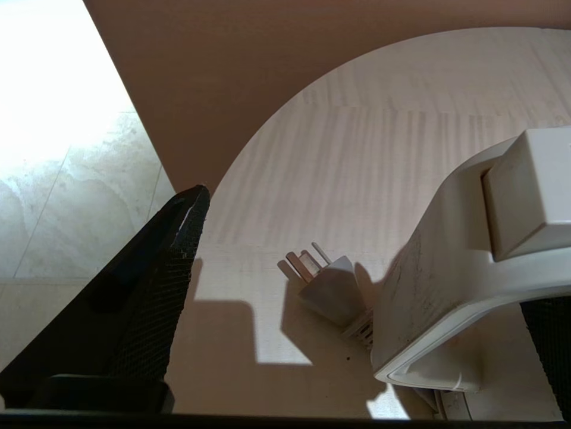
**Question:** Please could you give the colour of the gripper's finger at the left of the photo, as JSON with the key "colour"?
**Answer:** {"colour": "black"}

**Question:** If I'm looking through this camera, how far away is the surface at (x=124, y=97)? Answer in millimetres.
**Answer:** 1448 mm

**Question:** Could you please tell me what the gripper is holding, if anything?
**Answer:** The gripper doesn't appear to be holding anything.

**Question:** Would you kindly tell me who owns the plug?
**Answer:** I'm sorry, but I can't tell from the photo who owns the plug.

